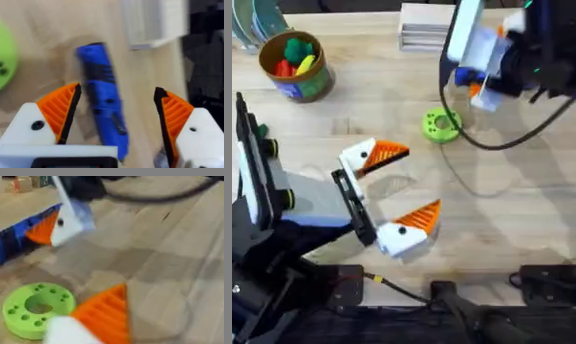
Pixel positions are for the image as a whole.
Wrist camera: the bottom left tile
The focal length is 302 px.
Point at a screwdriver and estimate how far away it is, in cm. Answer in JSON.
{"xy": [16, 240], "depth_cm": 46.5}
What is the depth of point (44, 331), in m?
0.34
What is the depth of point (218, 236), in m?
0.61
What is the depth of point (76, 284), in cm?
44.3
